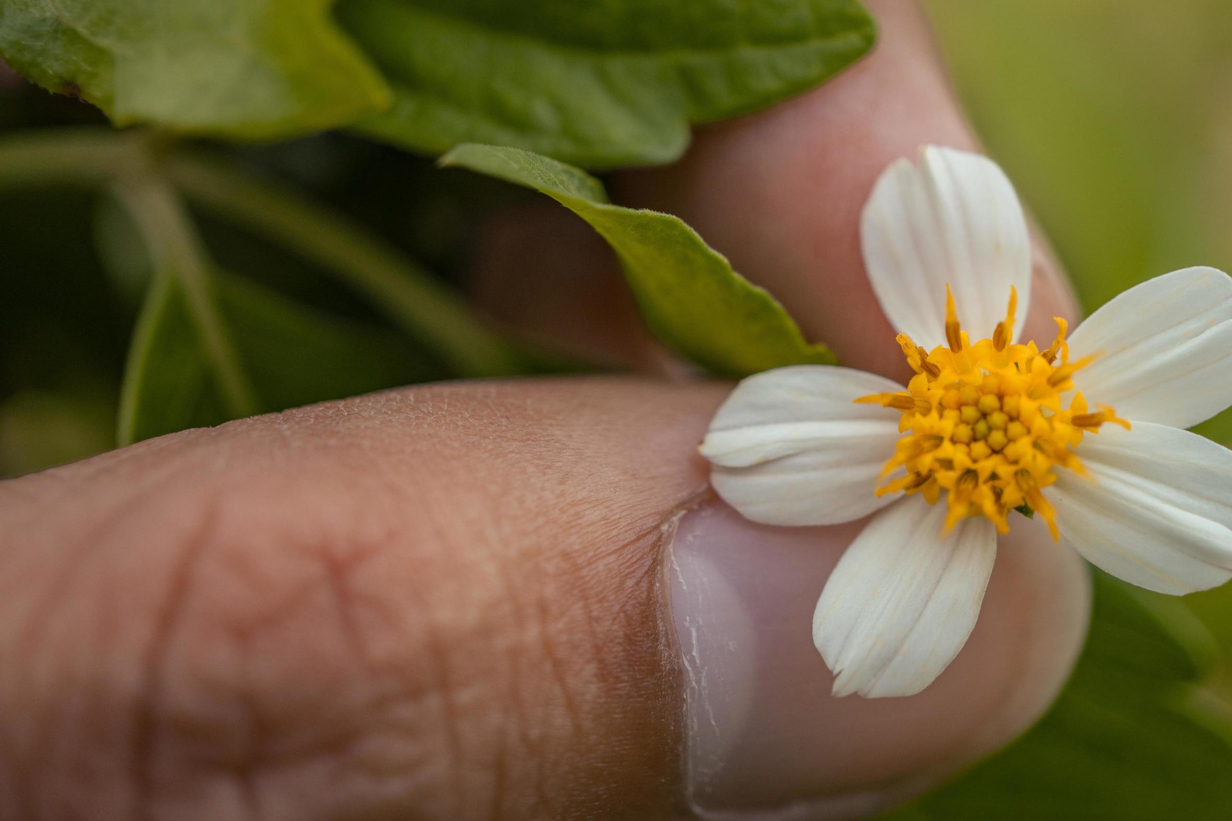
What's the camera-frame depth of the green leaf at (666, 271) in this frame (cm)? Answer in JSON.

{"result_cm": 6.0}

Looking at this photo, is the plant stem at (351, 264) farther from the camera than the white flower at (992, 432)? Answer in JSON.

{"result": true}

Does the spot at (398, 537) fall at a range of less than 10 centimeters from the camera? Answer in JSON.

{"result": true}

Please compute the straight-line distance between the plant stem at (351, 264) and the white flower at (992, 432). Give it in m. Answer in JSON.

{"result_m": 0.039}

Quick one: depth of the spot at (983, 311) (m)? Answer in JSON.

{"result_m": 0.065}

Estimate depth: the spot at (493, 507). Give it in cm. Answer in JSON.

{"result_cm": 5.9}

